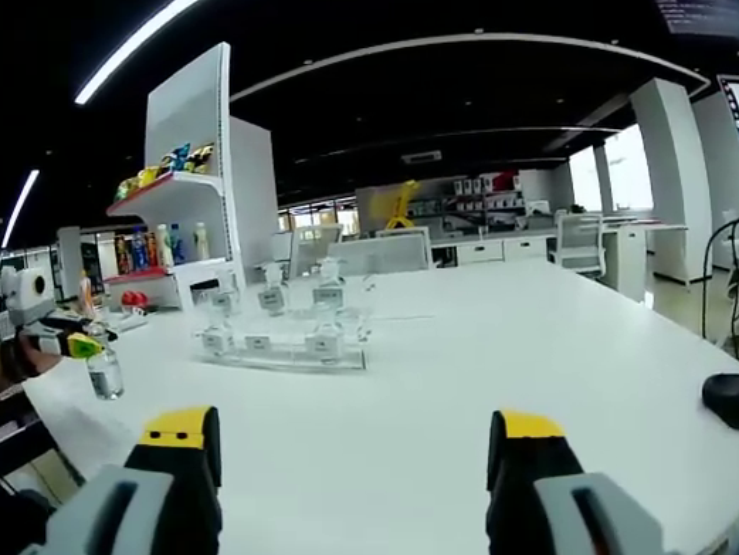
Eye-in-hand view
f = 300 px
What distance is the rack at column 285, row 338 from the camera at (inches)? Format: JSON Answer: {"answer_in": 17.4}
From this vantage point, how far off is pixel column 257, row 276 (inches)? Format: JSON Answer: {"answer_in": 123.8}
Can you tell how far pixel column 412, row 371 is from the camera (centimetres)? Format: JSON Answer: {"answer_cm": 39.5}
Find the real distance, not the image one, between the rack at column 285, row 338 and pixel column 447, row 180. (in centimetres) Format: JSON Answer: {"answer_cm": 619.3}
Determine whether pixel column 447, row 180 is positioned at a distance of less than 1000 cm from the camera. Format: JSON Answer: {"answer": true}
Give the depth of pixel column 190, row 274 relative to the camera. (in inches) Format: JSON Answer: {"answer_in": 40.2}
